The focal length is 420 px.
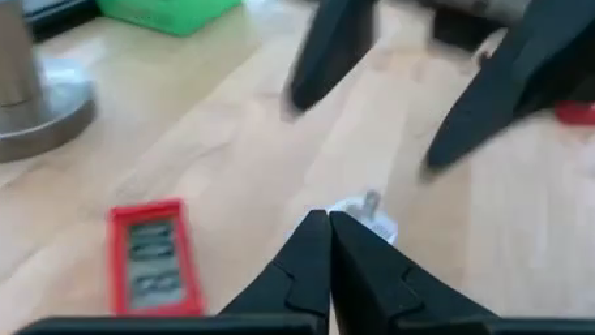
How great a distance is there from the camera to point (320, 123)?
11.59 inches

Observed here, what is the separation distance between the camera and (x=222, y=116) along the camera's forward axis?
0.947ft

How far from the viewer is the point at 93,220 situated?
0.683 ft

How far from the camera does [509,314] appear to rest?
0.642ft

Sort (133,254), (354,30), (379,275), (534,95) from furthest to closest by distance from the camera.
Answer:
(133,254)
(354,30)
(534,95)
(379,275)

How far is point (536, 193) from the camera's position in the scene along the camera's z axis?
26.3cm

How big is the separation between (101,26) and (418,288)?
39.2cm

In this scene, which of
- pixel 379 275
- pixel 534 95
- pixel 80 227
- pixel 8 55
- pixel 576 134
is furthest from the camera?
pixel 576 134

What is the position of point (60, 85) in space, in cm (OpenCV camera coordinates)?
(-15.2, -5.3, 26.4)

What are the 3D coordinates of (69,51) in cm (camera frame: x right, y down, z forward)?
(-18.5, -9.4, 33.4)

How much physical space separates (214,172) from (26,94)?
12.1cm

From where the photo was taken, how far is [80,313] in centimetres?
17.1

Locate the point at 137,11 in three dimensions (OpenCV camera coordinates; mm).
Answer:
(-142, -139, 364)

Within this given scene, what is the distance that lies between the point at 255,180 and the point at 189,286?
0.084 meters

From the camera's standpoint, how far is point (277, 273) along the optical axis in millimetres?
72

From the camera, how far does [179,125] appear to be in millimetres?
276

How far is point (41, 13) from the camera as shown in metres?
0.340

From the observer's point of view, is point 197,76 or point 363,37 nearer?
point 363,37

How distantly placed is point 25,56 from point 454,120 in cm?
23.6

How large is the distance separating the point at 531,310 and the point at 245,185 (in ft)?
0.503

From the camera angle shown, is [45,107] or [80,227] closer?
[80,227]

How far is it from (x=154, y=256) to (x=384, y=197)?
129 mm

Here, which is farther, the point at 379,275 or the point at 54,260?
the point at 54,260
